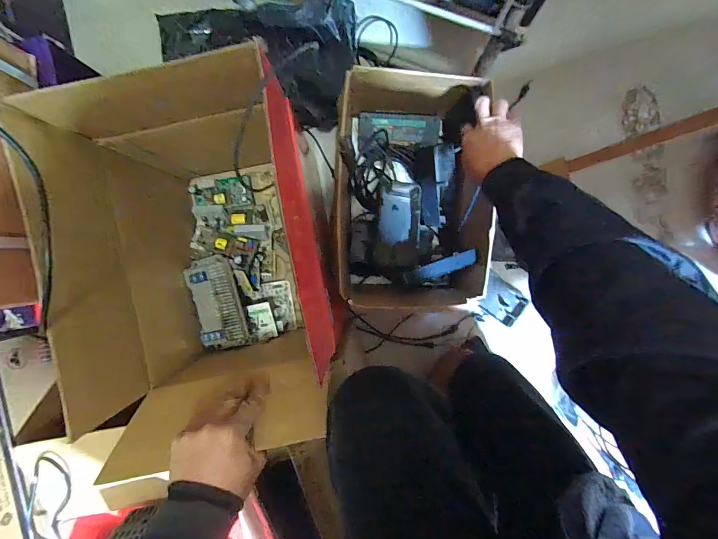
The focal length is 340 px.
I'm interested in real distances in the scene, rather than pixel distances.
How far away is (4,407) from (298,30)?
806mm

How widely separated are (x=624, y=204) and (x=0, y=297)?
3.595 ft

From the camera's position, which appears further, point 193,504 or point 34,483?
point 34,483

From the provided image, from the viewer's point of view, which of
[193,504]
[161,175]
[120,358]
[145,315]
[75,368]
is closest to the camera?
[193,504]

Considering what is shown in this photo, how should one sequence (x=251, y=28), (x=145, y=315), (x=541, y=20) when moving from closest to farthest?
(x=145, y=315) < (x=251, y=28) < (x=541, y=20)

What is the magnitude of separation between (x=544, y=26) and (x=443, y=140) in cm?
41.7

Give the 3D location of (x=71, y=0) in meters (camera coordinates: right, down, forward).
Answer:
(-0.624, -0.582, 0.737)

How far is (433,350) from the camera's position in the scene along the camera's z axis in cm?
79.2

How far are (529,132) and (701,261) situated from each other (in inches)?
19.47

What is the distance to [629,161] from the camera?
793mm

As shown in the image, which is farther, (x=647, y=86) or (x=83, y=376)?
(x=647, y=86)

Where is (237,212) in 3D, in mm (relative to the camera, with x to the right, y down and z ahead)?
(-249, -117, 696)

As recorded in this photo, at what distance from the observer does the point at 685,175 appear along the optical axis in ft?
2.35

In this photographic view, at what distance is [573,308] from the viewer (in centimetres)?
27.8

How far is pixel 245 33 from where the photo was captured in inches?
28.15

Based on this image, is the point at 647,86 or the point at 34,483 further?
the point at 647,86

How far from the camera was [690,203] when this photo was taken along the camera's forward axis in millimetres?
743

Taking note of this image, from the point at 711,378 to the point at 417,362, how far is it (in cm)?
62.8

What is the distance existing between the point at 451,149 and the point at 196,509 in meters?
0.68

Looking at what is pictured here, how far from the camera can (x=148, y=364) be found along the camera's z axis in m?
0.51

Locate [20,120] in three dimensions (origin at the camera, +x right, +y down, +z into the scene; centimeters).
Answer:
(-36.6, -16.1, 36.8)

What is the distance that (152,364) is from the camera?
0.52 metres

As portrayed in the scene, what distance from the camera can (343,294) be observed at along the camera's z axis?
1.889 ft
